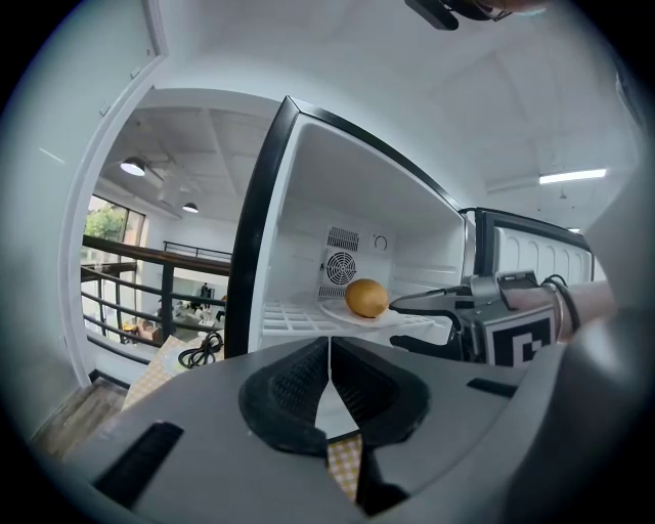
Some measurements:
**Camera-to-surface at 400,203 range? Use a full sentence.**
Measured from the camera, the surface at 400,203 is 26.9 cm away.

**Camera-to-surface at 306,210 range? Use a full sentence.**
Measured from the camera, the surface at 306,210 is 34.3 cm away.

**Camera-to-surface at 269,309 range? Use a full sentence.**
Measured from the camera, the surface at 269,309 is 23.5 cm away.

